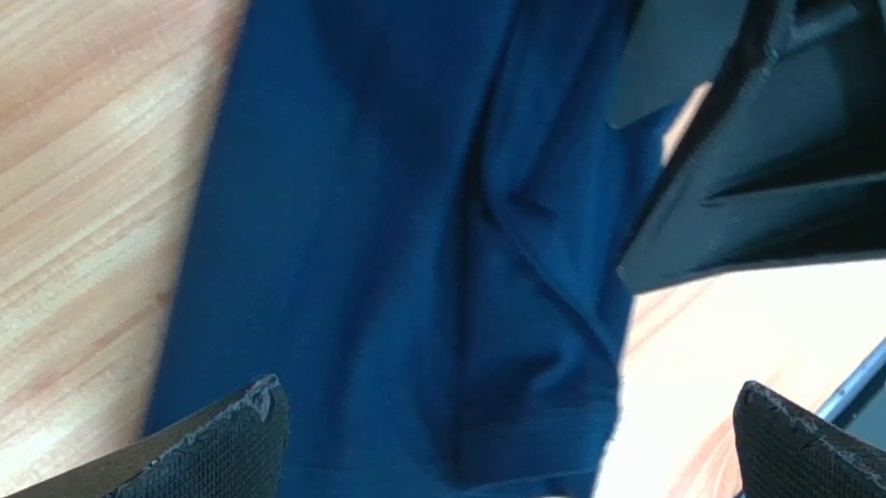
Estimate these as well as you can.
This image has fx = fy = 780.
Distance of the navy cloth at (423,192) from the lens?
around 25.1 centimeters
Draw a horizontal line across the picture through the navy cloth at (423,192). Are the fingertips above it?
no
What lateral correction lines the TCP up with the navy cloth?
left by 2.9 centimeters
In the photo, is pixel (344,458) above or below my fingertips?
below
